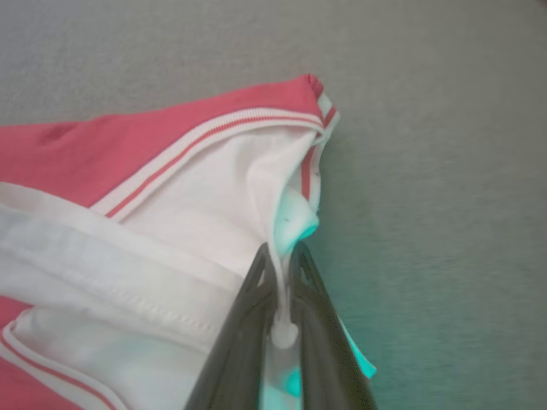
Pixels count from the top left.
Judging by eye, the surface at (65, 46) is twenty-three centimetres from the camera.
In the real scene, the surface at (65, 46) and the surface at (114, 60) are separated by five centimetres, point to point.
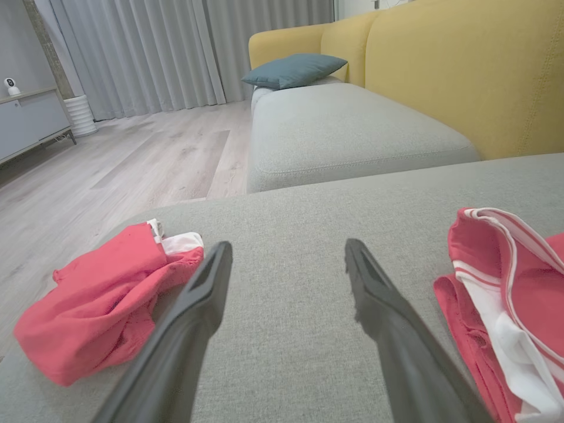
Judging by eye, the surface at (205, 185) is one hundred forty-eight centimetres from the camera.
In the real scene, the surface at (83, 378) and the surface at (190, 166) are separated by one hundred sixty-three centimetres, point to point.
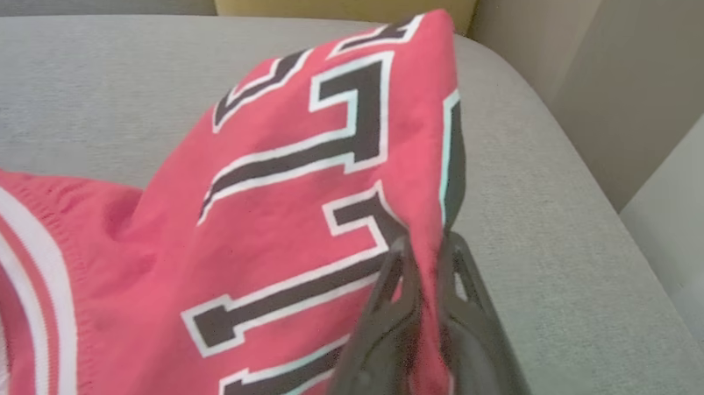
Judging by eye, the surface at (694, 105) is forty-four centimetres from the camera.
In the real scene, the surface at (67, 142) and the surface at (88, 3) are separated by thirty-two centimetres, point to point.
